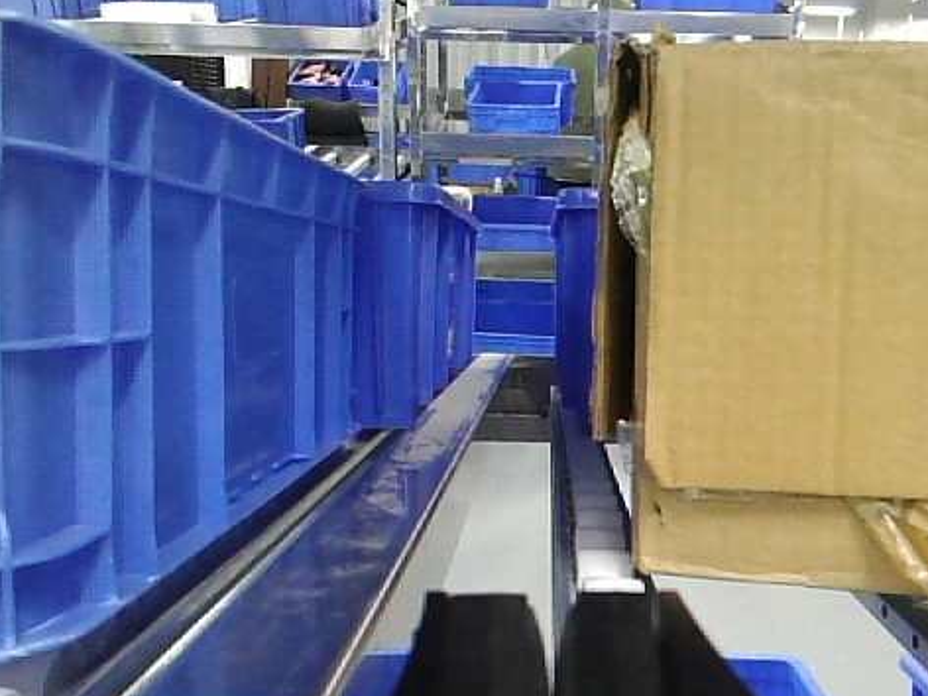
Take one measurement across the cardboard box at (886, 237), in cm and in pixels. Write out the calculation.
Actual span ≈ 18.9 cm
Edges: (886, 44), (886, 588)
Span in pixels = 588 − 44 = 544 px
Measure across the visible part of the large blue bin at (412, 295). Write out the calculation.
Actual span ≈ 16.6 cm
Edges: (406, 425), (419, 184)
Span in pixels = √((419 − 406)² + (425 − 184)²) = 241 px
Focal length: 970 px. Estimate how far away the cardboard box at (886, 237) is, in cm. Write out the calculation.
Distance = focal length × actual span ÷ span in pixels = 970 × 18.9 ÷ 544 = 33.7 cm
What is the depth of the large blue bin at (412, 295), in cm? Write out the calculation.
Distance = focal length × actual span ÷ span in pixels = 970 × 16.6 ÷ 241 = 66.8 cm
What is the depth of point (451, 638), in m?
0.102
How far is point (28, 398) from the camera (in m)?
0.253
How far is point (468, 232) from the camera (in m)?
0.938
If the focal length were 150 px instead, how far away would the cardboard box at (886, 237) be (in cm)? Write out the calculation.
Distance = focal length × actual span ÷ span in pixels = 150 × 18.9 ÷ 544 = 5.2 cm
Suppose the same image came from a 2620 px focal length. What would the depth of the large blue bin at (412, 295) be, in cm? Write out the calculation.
Distance = focal length × actual span ÷ span in pixels = 2620 × 16.6 ÷ 241 = 180.5 cm
